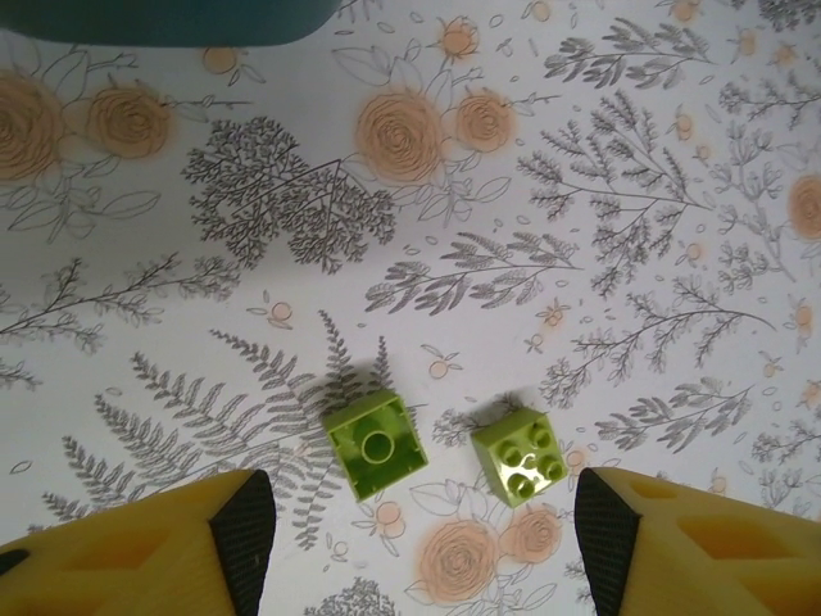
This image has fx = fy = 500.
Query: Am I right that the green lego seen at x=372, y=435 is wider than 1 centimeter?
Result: yes
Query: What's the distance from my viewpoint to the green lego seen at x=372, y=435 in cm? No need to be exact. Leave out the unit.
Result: 20
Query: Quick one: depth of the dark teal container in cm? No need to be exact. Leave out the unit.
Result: 17
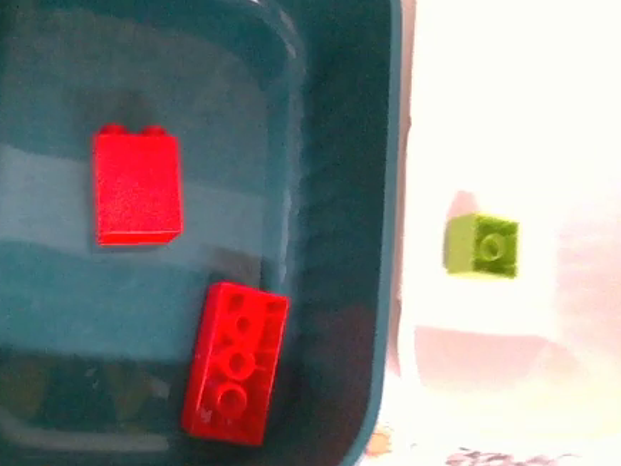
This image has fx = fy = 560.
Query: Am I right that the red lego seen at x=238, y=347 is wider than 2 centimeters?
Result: yes
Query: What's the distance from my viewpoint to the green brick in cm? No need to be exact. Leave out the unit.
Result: 29
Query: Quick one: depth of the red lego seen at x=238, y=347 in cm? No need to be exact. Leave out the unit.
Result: 23
